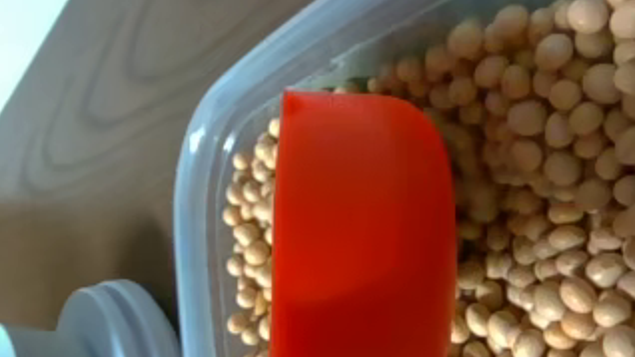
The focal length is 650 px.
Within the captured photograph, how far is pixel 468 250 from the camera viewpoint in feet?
0.470

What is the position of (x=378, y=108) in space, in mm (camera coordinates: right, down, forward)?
(11, -13, 124)

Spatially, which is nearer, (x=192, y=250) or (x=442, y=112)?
(x=442, y=112)

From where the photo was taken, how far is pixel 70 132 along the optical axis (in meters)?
0.511

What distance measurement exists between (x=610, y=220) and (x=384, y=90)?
0.057 m

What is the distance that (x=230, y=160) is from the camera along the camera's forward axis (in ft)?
0.613

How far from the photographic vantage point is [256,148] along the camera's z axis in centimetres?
18.4

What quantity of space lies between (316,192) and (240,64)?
6.7 cm

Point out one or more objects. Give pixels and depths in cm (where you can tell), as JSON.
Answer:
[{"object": "clear tub", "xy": [204, 164]}, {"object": "red scoop", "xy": [362, 254], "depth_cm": 10.8}]

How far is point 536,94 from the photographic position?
131 mm

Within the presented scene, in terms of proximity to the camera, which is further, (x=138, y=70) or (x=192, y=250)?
(x=138, y=70)

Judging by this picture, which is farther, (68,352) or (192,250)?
(68,352)

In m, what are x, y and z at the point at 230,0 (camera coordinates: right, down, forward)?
(-0.042, -0.084, 0.316)

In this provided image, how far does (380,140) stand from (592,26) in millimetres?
41

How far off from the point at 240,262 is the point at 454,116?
78 millimetres

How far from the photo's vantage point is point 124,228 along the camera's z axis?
16.31 inches

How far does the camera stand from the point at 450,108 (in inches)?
5.58

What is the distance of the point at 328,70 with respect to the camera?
15.6 cm
